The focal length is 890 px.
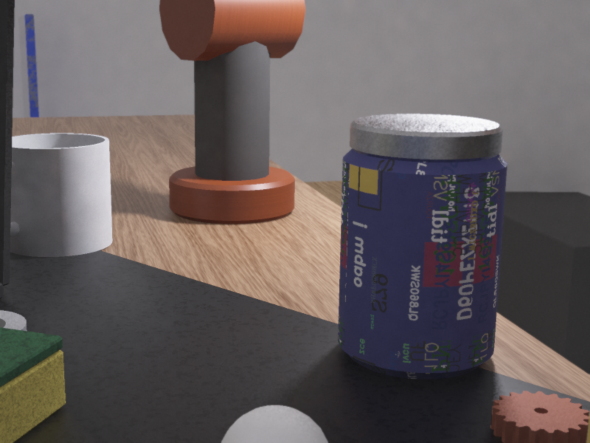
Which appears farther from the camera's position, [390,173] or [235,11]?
[235,11]

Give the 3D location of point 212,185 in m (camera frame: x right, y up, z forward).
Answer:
(-0.073, 0.031, 0.787)

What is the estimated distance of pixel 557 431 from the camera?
1.273 feet

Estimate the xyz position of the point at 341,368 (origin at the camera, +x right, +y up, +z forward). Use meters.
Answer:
(0.025, -0.078, 0.477)

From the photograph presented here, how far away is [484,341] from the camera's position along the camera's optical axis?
18.43 inches

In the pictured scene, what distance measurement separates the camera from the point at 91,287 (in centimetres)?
60.7

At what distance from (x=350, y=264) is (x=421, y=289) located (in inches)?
1.65

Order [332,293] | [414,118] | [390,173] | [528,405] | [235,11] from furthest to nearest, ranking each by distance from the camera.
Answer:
[235,11], [332,293], [414,118], [390,173], [528,405]

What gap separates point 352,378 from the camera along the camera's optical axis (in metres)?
0.464

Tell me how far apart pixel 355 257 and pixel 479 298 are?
6.7cm

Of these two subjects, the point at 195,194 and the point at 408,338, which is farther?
the point at 195,194

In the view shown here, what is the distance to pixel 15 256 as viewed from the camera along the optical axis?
678 mm

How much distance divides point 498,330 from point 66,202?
33.3 cm

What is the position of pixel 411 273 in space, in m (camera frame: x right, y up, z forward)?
(0.058, -0.026, 0.446)

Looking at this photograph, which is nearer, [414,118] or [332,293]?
[414,118]

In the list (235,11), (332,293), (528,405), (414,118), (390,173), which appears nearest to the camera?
(528,405)

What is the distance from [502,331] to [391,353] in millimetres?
110

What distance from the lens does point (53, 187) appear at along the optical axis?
0.667 metres

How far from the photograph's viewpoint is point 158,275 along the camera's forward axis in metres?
0.637

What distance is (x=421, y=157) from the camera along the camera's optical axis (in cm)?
43.5

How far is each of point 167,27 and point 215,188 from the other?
0.153m

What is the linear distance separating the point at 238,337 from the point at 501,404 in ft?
0.551

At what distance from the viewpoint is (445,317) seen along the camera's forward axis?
1.480 feet
